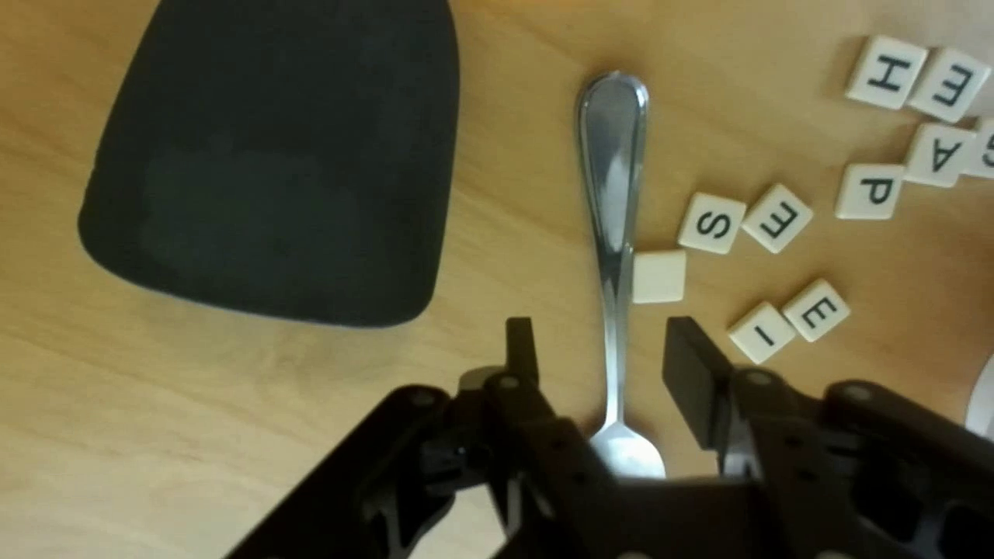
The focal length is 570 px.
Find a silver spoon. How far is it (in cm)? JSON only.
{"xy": [616, 265], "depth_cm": 20.1}
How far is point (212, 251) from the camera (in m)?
0.15
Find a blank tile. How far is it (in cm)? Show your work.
Pixel: (660, 276)
Endpoints: (633, 276), (685, 276)
Size in pixels = 685 - 633 = 52 px
Physical size: about 1.8 cm
Depth = focal length * physical size / size in pixels = 570 * 1.8 / 52 = 19.7 cm
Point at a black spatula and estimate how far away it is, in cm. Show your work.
Pixel: (279, 162)
Endpoints: (105, 126), (452, 170)
Size in pixels = sqrt((452 - 105)^2 + (170 - 126)^2) = 350 px
Physical size: about 9.0 cm
Depth = focal length * physical size / size in pixels = 570 * 9.0 / 350 = 14.7 cm
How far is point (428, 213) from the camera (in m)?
0.16
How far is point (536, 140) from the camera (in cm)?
18.5
